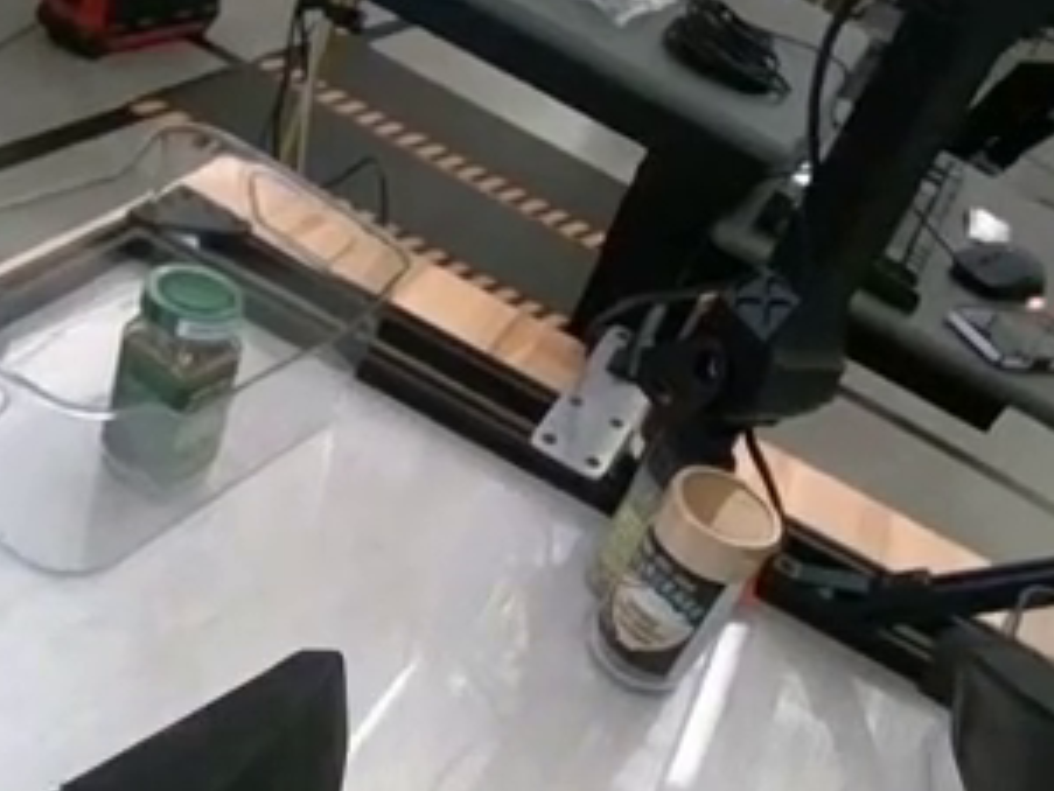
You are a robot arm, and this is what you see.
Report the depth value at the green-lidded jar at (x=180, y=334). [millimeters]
512 millimeters

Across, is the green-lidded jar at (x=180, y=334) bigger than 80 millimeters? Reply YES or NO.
NO

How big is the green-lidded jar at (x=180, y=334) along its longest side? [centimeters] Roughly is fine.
10 centimeters

